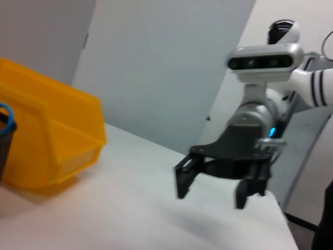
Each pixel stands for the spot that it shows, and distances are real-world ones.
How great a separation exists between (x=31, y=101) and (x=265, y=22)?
2427 millimetres

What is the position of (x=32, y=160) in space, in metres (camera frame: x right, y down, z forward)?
(-0.157, 0.042, 0.385)

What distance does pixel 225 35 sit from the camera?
869mm

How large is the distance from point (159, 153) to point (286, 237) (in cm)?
32.9

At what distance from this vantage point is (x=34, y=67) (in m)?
0.675

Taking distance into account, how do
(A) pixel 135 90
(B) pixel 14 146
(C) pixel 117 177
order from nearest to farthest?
(B) pixel 14 146, (C) pixel 117 177, (A) pixel 135 90

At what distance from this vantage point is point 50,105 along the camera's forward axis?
19.94 inches

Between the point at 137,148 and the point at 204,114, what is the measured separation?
27.5cm

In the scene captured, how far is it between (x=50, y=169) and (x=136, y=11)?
0.585 m

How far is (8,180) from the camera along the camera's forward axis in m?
0.402

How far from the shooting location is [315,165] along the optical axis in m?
2.355

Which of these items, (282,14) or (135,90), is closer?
(135,90)

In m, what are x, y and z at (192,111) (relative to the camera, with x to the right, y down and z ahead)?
(0.085, -0.043, 0.913)

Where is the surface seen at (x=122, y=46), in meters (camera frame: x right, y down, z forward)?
(-0.109, -0.216, 0.860)

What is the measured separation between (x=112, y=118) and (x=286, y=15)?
204.6cm

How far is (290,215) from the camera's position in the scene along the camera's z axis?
244.3 cm

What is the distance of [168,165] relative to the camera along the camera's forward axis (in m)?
0.696

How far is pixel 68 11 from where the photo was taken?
716 mm

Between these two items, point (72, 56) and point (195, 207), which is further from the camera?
point (72, 56)

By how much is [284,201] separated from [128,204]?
2.006 meters

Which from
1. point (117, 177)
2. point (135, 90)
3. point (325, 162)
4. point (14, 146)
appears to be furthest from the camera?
point (325, 162)

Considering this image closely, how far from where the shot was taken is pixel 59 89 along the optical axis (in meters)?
0.501

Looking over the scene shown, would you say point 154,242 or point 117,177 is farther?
point 117,177
